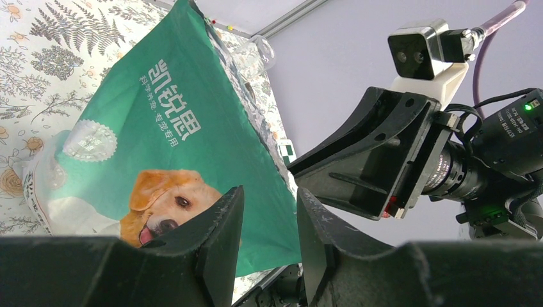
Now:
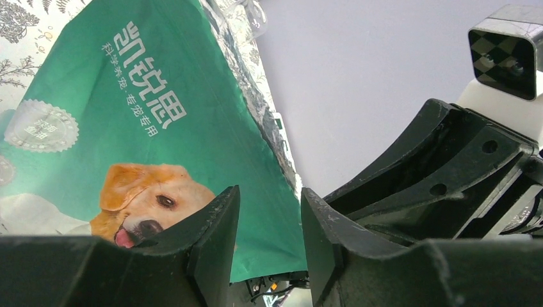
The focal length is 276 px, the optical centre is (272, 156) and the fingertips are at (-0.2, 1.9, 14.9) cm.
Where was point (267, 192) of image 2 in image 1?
[267, 188]
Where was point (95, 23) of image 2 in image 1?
[136, 61]
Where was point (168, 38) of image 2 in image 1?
[188, 70]
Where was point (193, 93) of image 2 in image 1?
[206, 110]
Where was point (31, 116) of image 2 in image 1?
[83, 132]
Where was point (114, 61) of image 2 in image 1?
[148, 89]
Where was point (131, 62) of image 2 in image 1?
[160, 89]
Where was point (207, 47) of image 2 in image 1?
[217, 75]
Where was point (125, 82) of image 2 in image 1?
[155, 104]
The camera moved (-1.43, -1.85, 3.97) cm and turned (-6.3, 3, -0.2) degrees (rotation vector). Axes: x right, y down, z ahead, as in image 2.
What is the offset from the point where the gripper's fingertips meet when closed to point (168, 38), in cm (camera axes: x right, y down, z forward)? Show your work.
Same point in image 1: (188, 70)
Lens distortion: small
Without the rotation = (188, 70) rotated by (6.3, -3, 0.2) degrees = (168, 33)
Shift in y = 33 − 38 = -5 px, too small to triangulate
Depth by eye ≈ 15.8 cm
Right of the camera ≈ -6.1 cm
Down from the camera ≈ -6.8 cm
Offset = (right, down, depth) − fingertips = (-6.1, -6.8, 15.8) − (-0.2, 1.9, 14.9) = (-5.9, -8.7, 0.9) cm
Between the fingers? no
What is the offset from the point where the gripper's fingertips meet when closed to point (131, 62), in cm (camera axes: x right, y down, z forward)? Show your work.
Same point in image 1: (160, 89)
Lens distortion: small
Without the rotation = (160, 89) rotated by (6.3, -3, 0.2) degrees = (139, 53)
Shift in y = 53 − 62 = -9 px, too small to triangulate
Depth by eye ≈ 17.5 cm
Right of the camera ≈ -9.1 cm
Down from the camera ≈ -6.0 cm
Offset = (right, down, depth) − fingertips = (-9.1, -6.0, 17.5) − (-0.2, 1.9, 14.9) = (-8.9, -7.9, 2.6) cm
Between the fingers? no
